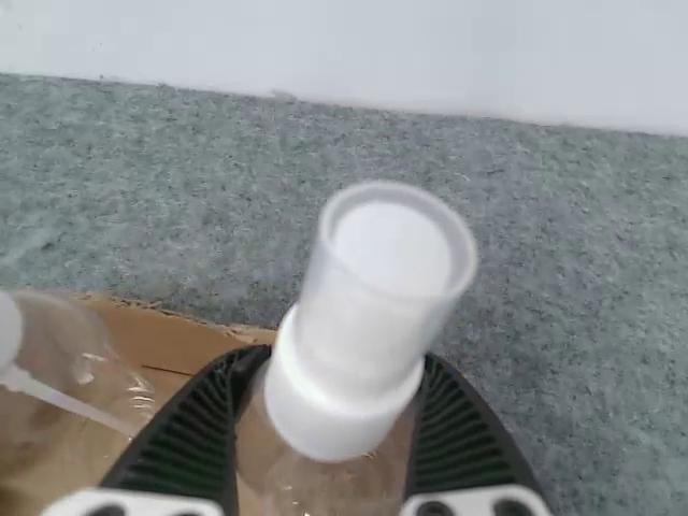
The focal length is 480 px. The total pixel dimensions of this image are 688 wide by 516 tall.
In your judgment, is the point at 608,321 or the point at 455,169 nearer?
the point at 608,321

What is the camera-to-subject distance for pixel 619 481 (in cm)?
19.6

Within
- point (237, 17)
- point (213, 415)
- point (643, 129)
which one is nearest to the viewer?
point (213, 415)

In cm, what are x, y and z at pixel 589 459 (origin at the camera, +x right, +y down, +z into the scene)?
(9.7, 8.2, 20.0)

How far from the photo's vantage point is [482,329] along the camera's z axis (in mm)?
228

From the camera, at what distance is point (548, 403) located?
21.1cm

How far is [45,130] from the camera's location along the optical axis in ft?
0.899

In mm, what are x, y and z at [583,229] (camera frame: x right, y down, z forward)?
(125, -16, 266)

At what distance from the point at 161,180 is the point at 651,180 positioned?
0.930 feet

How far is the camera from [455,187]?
27.7cm

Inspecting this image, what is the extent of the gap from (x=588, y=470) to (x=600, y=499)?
11 mm

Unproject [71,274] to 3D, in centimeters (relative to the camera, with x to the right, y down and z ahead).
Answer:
(-13.1, 0.7, 22.6)

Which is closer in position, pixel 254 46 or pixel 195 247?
pixel 195 247

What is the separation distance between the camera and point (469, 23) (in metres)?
0.263

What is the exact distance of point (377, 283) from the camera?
0.238 feet

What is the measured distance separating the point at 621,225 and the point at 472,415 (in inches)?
8.70

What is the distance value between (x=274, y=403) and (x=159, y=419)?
2.2 centimetres

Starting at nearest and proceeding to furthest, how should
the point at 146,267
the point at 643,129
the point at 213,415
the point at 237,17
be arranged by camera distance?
the point at 213,415 < the point at 146,267 < the point at 237,17 < the point at 643,129

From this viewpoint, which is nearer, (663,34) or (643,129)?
(663,34)

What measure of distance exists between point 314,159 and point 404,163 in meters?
0.053

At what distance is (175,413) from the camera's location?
3.49 inches

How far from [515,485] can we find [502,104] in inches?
10.81

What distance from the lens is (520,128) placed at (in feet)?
1.012
